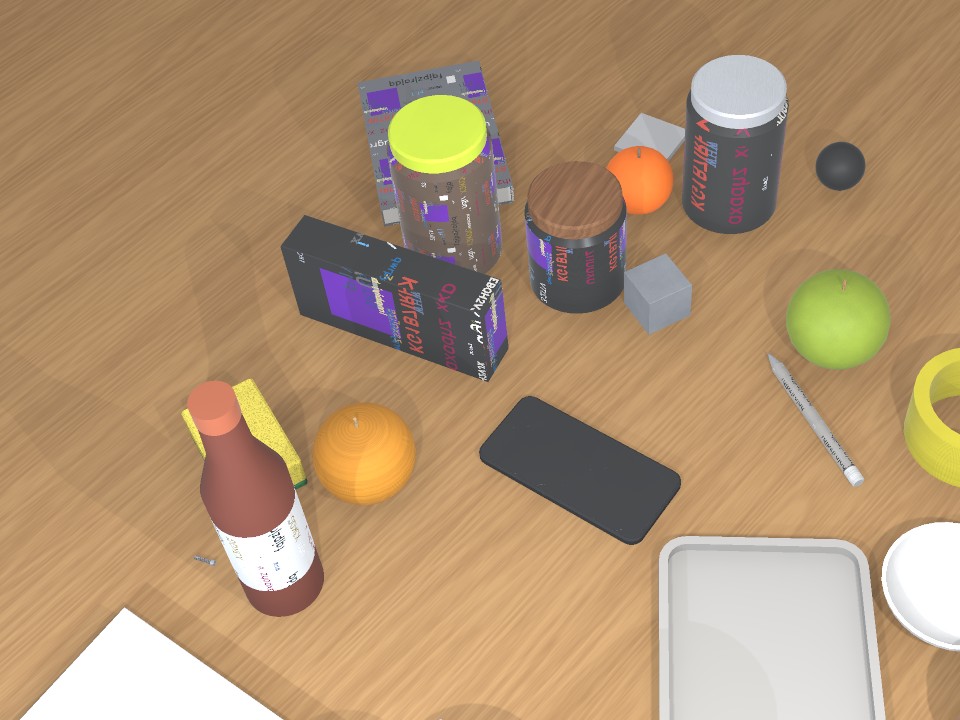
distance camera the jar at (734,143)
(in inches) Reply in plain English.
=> Around 43.7 inches.
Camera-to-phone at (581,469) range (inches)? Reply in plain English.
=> It's roughly 41.6 inches from the lens.
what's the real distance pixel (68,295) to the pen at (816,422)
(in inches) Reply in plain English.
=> I get 25.8 inches.
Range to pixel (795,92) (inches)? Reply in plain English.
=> Approximately 51.4 inches.
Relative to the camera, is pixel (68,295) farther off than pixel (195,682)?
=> Yes.
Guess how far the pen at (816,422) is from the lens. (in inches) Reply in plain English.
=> Its depth is about 41.9 inches.
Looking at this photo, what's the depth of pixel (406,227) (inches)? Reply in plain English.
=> I'd estimate 45.5 inches.
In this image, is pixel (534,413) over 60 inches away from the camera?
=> No.
